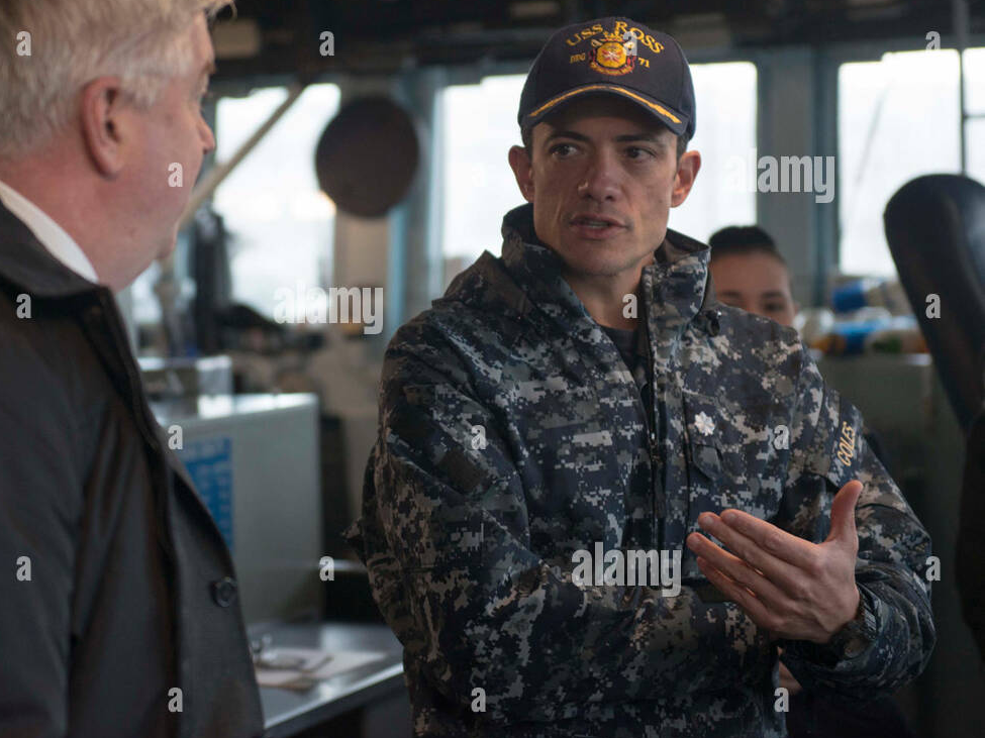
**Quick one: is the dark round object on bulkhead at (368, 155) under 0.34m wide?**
Yes.

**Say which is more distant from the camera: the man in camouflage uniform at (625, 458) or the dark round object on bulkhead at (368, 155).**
dark round object on bulkhead

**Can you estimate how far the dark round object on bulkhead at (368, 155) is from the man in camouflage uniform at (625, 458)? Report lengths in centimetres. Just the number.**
223.3

